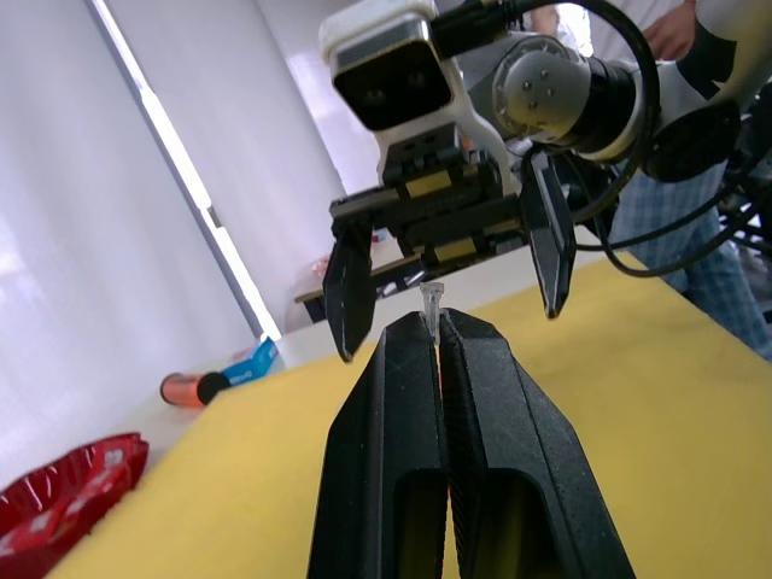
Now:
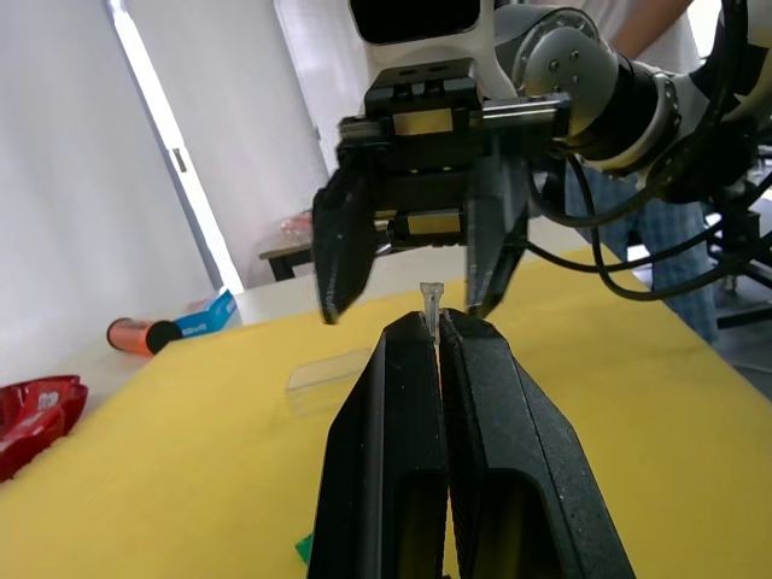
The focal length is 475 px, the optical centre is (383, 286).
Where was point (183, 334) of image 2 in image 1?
[231, 383]
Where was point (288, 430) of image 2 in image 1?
hidden
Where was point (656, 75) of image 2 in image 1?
moved
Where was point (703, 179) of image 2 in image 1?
moved
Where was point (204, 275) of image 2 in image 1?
[244, 325]
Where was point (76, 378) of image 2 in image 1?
[137, 434]
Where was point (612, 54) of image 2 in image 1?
moved
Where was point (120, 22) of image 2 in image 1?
[147, 100]
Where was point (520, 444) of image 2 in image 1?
on the gripper
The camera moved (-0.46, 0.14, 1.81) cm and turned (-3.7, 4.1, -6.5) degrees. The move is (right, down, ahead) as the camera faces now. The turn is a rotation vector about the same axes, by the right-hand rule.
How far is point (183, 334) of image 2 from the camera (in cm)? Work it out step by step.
In image 1: (231, 383)
Lens distortion: small
With the camera's turn undone = (231, 383) rotated by (3.7, -4.1, 6.5) degrees = (186, 334)
Shift in x = 186 - 183 = 3 px, too small to triangulate
Depth by eye ≈ 65.4 cm
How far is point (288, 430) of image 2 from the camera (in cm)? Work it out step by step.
In image 1: hidden, so can't triangulate
Depth by eye ≈ 32.7 cm
